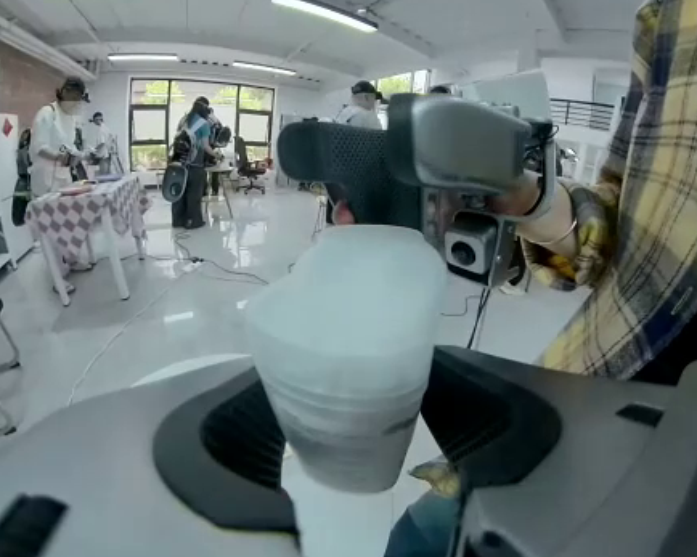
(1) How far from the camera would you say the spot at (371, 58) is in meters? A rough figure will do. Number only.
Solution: 3.3
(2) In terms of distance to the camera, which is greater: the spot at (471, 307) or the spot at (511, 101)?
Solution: spot at (471, 307)
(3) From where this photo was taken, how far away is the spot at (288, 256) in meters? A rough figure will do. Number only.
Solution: 2.4
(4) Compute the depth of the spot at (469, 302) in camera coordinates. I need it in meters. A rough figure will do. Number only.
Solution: 2.0
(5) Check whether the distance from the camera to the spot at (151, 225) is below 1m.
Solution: no
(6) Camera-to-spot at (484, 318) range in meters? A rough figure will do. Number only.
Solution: 1.8
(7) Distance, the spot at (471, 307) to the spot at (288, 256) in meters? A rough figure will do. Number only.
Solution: 1.8
